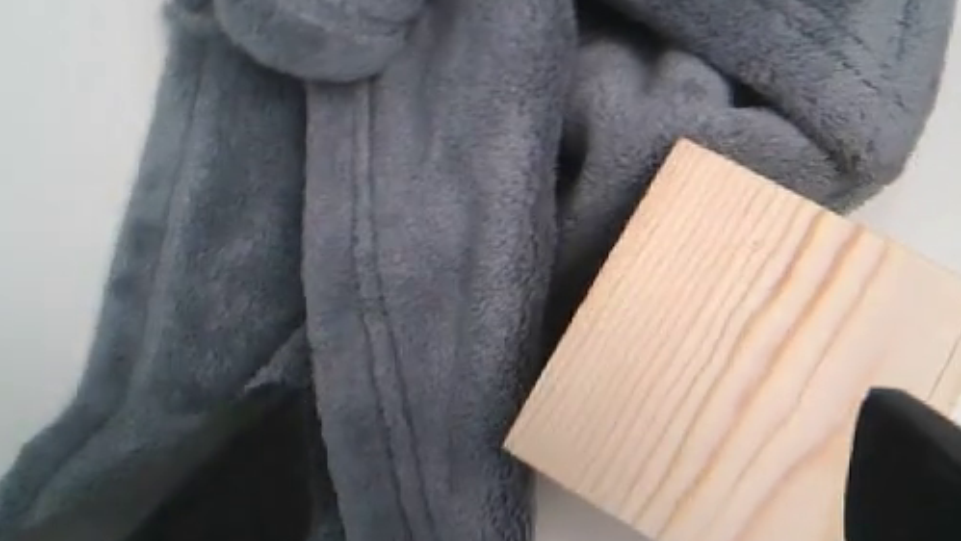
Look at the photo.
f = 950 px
Pushing it away from the image centre, which direction does the cube located at (763, 395) go: left or right? right
If this photo were printed on thin paper and viewed from the printed side, on which side would the cube located at (763, 395) be: right or left? right
